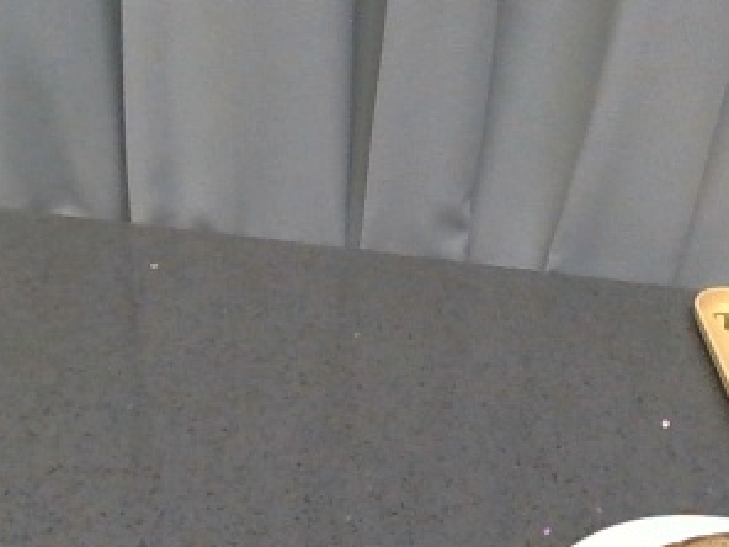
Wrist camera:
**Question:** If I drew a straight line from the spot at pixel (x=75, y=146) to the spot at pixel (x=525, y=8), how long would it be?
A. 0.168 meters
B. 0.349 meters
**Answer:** B. 0.349 meters

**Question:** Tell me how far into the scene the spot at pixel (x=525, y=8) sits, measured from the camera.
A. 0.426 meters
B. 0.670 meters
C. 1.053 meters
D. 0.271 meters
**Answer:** B. 0.670 meters

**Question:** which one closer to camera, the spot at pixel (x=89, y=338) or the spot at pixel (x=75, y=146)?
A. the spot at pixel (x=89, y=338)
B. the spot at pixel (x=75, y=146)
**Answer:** A. the spot at pixel (x=89, y=338)

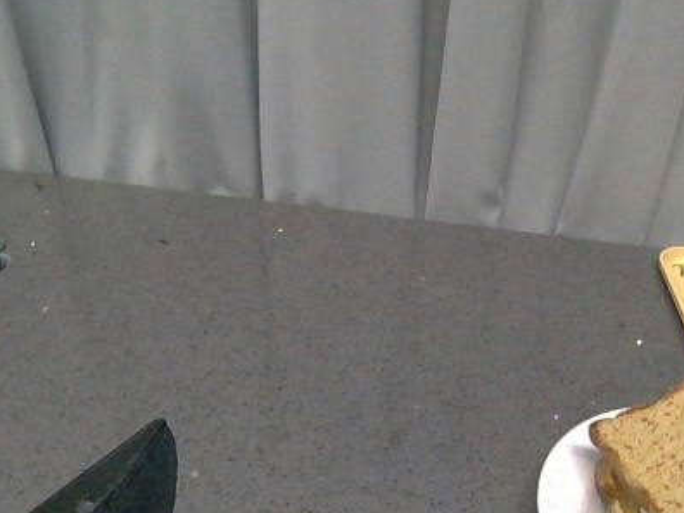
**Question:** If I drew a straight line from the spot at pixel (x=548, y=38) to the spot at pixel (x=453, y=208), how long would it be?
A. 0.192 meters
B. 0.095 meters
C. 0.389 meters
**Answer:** A. 0.192 meters

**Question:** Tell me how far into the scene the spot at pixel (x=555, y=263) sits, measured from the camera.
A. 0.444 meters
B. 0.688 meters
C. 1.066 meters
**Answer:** B. 0.688 meters

